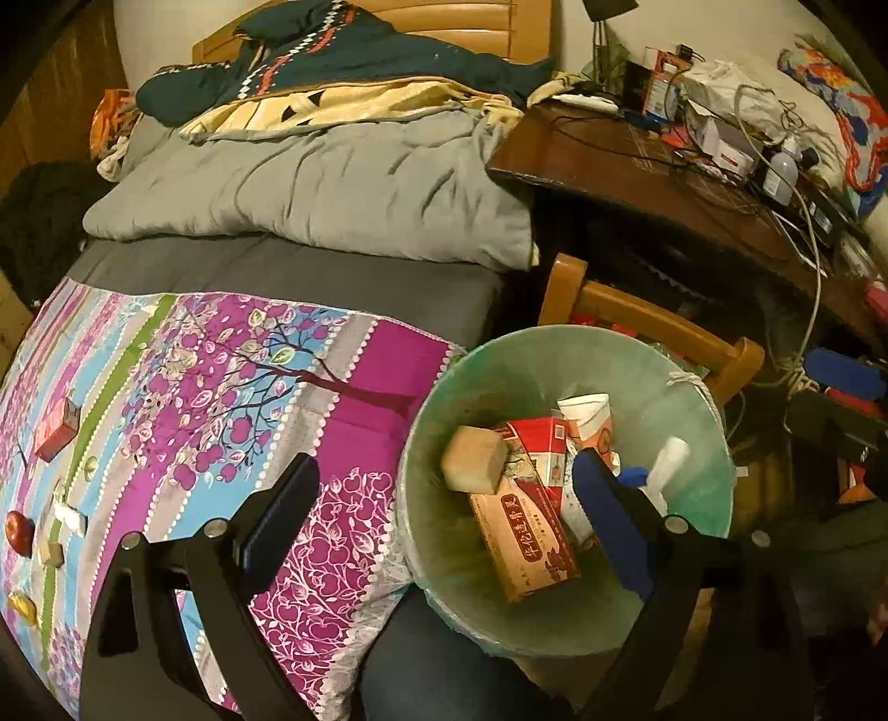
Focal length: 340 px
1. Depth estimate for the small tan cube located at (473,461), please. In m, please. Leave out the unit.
0.250
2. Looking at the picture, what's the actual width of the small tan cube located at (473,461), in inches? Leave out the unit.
1.9
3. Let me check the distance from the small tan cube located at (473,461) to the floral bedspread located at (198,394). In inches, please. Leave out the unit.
11.7
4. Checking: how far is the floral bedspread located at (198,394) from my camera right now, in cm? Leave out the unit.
29.9
